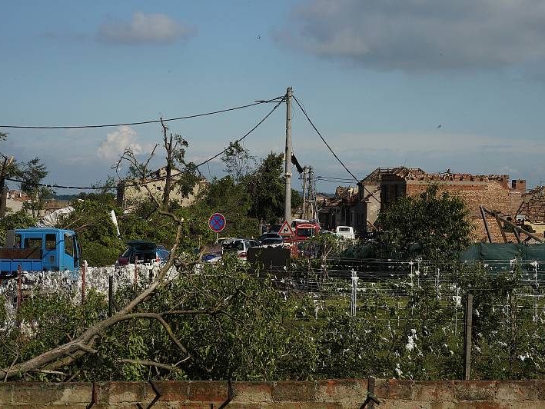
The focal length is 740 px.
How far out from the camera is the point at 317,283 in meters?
15.7

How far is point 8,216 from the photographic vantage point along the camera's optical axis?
34.5m

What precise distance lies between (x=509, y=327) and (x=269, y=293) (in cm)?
425

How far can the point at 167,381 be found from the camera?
299 inches

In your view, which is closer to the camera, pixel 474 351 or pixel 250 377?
pixel 250 377

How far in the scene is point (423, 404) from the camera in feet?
26.0

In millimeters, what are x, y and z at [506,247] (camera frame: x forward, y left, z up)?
(23575, -7477, -1385)

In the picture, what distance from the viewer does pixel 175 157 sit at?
46.7 meters

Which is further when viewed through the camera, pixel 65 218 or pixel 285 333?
pixel 65 218

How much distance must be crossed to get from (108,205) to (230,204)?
17108 millimetres

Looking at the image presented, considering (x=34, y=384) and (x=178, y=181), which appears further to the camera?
(x=178, y=181)

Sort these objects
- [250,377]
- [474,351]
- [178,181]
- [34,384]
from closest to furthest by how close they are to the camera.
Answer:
[34,384], [250,377], [474,351], [178,181]

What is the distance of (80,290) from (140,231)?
20.4m

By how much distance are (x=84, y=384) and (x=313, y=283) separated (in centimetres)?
960

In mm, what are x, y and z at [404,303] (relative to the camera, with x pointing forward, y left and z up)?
(13183, -2360, -1764)

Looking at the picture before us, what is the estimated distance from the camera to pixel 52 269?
24553mm

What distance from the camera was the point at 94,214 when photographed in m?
32.4

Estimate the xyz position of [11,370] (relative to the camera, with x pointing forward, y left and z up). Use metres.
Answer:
(7.96, 2.82, -1.79)

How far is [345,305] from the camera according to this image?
13.5m

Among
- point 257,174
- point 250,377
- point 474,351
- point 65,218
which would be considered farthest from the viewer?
point 257,174

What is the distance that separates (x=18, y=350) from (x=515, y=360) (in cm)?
725

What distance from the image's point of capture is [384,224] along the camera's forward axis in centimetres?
2450

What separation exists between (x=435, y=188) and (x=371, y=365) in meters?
16.5
